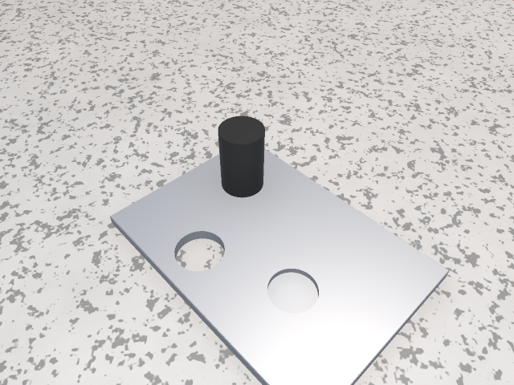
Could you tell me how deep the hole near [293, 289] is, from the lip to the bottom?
About 4 mm
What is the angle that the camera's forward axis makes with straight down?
About 45 degrees
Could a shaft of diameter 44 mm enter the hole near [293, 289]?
No
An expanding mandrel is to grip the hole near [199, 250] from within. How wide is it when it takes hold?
About 33 mm
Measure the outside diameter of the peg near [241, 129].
About 32 mm
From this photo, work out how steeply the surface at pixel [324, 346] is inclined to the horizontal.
About 0 degrees
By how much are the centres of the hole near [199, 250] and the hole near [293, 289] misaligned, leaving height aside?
About 66 mm
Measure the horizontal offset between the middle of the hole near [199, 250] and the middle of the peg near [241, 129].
About 70 mm
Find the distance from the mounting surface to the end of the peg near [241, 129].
About 50 mm
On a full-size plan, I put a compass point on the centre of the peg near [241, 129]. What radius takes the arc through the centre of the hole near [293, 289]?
About 99 mm
